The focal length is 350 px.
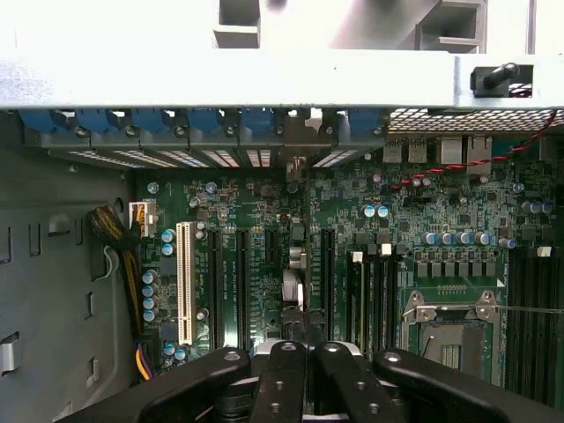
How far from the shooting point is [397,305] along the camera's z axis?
25.9cm

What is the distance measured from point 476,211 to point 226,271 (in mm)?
192

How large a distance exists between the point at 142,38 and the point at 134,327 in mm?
215

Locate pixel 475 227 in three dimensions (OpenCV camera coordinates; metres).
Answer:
(0.146, 0.009, 0.259)

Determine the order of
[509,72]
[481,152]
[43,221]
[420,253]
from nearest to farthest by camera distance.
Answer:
[509,72] < [43,221] < [481,152] < [420,253]

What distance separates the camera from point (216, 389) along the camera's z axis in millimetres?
93

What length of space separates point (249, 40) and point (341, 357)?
21.2 cm

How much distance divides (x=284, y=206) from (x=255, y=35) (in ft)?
0.383

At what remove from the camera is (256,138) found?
0.467ft

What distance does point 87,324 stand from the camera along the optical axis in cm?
19.2

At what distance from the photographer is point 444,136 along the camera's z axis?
224mm

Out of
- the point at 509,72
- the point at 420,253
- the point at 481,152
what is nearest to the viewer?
the point at 509,72

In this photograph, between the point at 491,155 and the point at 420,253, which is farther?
the point at 420,253

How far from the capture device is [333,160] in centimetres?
20.5

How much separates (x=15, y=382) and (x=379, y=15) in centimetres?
31.3

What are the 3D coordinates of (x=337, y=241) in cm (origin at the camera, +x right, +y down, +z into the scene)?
(4.1, 1.9, 25.5)

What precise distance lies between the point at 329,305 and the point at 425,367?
161 millimetres

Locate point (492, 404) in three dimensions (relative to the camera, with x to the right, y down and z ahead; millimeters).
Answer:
(48, 43, 78)

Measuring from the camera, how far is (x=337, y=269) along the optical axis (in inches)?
10.08

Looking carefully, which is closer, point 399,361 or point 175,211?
point 399,361

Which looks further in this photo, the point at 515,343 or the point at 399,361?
the point at 515,343

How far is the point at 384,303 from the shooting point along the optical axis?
0.257 m

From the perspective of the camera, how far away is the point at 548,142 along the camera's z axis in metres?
0.233
